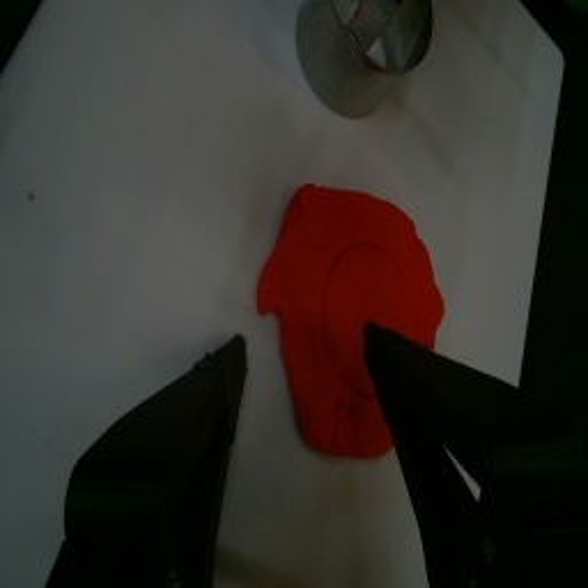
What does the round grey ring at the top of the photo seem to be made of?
Metal

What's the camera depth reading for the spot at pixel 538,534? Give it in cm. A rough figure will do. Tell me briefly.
Relative to the camera, the spot at pixel 538,534 sits at a depth of 7 centimetres.

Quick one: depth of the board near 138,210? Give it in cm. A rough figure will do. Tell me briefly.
The z-distance from the camera to the board near 138,210 is 14 centimetres.

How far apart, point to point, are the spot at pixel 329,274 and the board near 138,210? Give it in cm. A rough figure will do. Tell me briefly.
Between the spot at pixel 329,274 and the board near 138,210, the distance is 8 centimetres.

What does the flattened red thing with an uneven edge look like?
Rolled-out modelling dough

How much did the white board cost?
Can't tell from the photo

